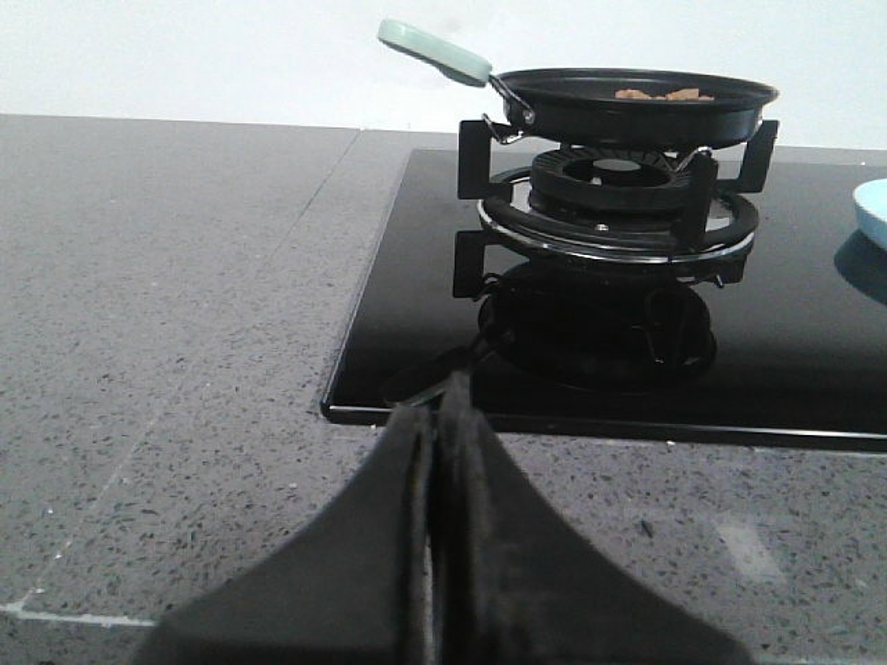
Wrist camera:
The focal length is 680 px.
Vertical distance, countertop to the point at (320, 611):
101 millimeters
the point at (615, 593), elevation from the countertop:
98 millimeters
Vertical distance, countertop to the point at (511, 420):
0 millimeters
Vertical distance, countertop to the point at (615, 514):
0 millimeters
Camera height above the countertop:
151 millimeters
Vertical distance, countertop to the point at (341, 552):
96 millimeters
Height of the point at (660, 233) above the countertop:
16 millimeters
